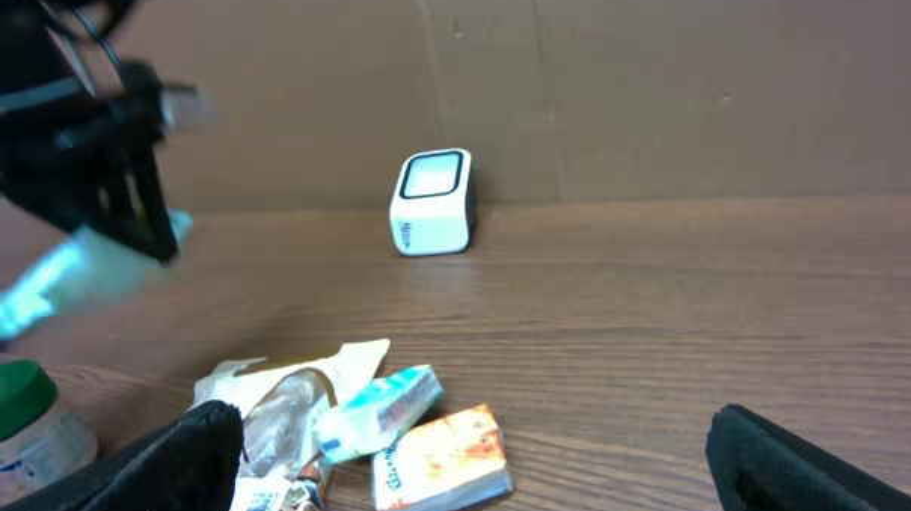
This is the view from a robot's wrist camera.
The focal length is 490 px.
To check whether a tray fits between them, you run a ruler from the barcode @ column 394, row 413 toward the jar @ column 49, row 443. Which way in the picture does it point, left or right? Left
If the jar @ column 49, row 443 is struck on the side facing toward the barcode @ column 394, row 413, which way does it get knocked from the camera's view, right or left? Left
